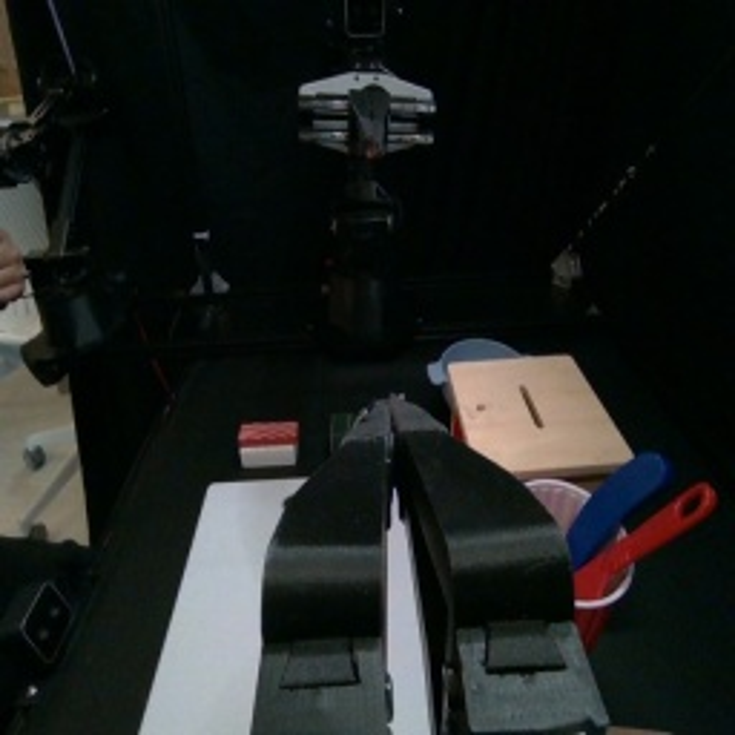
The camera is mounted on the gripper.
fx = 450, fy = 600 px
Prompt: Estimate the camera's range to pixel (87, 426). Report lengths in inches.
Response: about 36.0 inches

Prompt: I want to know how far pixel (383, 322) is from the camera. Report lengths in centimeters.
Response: about 74.7 centimeters

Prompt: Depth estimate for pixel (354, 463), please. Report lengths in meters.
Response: about 0.100 meters

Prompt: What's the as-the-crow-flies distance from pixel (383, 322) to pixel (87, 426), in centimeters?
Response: about 64.0 centimeters

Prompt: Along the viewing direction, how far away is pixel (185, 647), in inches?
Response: about 16.1 inches

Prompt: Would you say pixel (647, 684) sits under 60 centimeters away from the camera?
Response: yep

